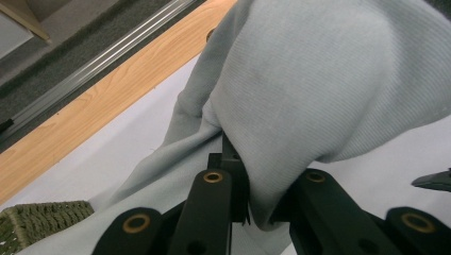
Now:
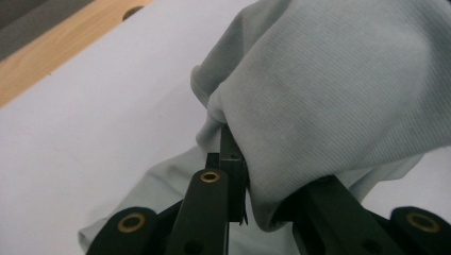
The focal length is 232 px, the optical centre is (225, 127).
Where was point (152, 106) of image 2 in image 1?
hidden
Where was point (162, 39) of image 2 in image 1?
hidden
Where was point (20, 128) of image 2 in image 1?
[136, 129]
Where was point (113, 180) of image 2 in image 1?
hidden
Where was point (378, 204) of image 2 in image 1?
hidden
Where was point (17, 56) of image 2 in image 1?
[125, 66]
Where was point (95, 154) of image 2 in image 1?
hidden
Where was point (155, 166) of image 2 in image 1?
hidden
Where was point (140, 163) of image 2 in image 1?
hidden
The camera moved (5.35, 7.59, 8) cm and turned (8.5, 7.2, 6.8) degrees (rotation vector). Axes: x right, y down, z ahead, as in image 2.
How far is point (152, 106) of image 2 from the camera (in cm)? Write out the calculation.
Same point in image 1: hidden, so can't triangulate
Depth ≈ 27.0 cm
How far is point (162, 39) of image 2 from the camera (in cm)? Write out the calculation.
Same point in image 1: hidden, so can't triangulate
Depth ≈ 30.8 cm
